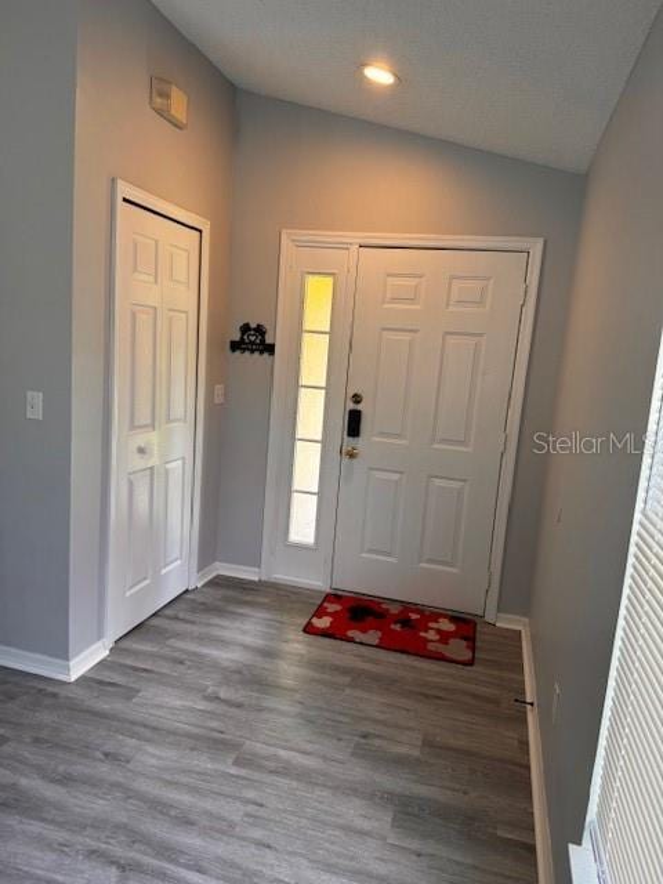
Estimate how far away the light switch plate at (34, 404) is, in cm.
242.6
